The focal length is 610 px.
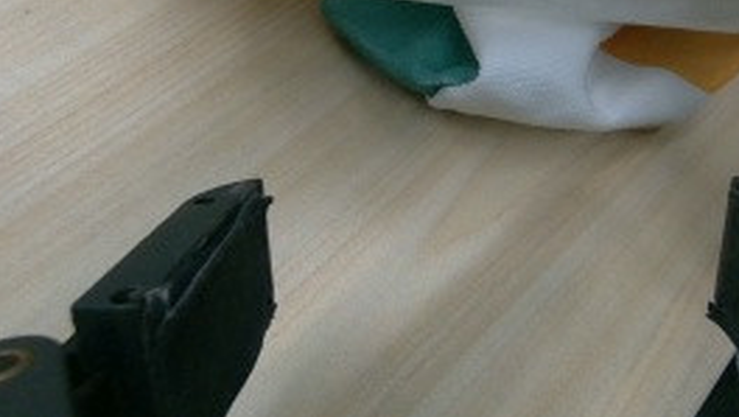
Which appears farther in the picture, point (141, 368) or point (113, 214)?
point (113, 214)

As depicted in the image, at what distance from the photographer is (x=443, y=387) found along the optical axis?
0.422ft

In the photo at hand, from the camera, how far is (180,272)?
0.075 m

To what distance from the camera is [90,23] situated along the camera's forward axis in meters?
0.165

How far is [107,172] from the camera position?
0.483 feet

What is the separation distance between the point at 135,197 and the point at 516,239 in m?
0.088

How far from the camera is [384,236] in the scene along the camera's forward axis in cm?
14.3

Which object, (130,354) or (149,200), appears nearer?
(130,354)

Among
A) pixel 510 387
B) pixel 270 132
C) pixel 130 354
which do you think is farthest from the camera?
pixel 270 132

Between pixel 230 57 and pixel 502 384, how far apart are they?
0.106 meters

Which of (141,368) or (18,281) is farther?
(18,281)

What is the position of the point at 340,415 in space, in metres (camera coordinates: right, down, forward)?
(-0.005, 0.041, 0.126)

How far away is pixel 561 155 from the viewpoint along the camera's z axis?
0.153 meters

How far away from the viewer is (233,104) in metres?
0.156

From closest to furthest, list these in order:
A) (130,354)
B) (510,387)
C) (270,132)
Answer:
(130,354) → (510,387) → (270,132)

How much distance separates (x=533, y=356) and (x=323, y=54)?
9.4 cm

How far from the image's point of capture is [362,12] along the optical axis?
0.153 meters

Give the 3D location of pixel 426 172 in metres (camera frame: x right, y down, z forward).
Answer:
(0.014, -0.009, 0.150)

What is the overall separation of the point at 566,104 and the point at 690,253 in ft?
0.164

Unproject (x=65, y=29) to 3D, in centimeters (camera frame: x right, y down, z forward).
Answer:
(-7.7, -4.6, 16.4)

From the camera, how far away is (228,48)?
0.163m

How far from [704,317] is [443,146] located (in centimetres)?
7.5

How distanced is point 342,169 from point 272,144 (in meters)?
0.018
